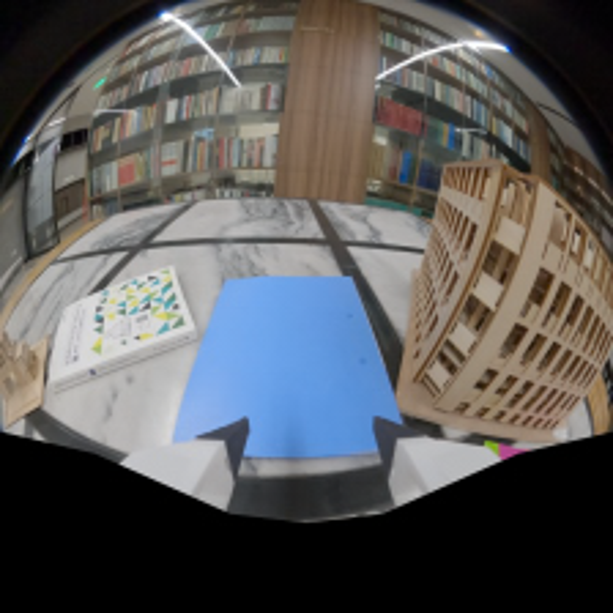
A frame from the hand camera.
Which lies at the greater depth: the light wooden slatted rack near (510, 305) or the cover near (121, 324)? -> the cover
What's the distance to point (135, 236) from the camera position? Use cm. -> 63.5 cm
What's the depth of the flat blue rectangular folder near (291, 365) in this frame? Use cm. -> 27.5 cm
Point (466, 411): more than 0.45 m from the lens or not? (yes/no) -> no
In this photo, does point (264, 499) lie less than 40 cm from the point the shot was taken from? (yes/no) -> yes
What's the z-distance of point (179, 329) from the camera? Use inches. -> 11.5 in
